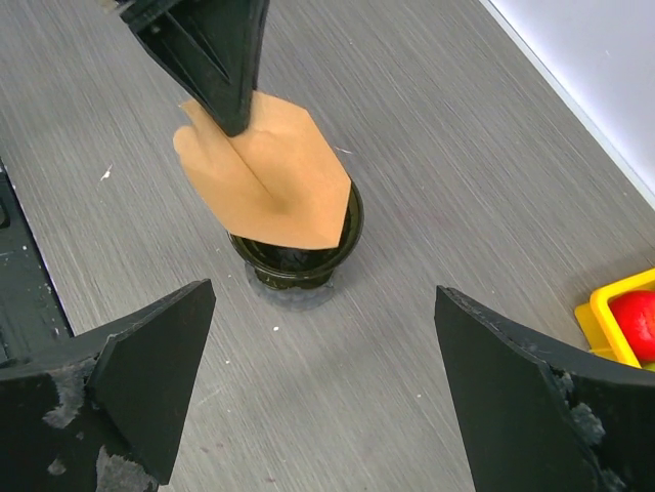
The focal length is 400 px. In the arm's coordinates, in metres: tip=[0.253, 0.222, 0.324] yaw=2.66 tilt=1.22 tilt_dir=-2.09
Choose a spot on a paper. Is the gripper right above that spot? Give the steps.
Paper: at (273, 183)
Spot straight below the gripper: (301, 356)
Gap right in the picture ~ -0.025 m
Gap up in the picture ~ 0.089 m
Picture right, in the arm's axes = (cos(yaw), sin(yaw)) = (cos(2.66), sin(2.66)) = (-0.886, 0.463)
Picture up, in the arm's axes = (-sin(yaw), cos(yaw)) = (-0.463, -0.886)
Move = gap right * picture right + gap up * picture up = -0.025 * (-0.886, 0.463) + 0.089 * (-0.463, -0.886) = (-0.019, -0.090) m
New position = tip + move = (0.253, 0.222) + (-0.019, -0.090) = (0.234, 0.132) m
Length of the move = sqrt((-0.019)**2 + (-0.090)**2) = 0.092 m
Lined up (within 0.02 m)? 0.092 >= 0.02, so no
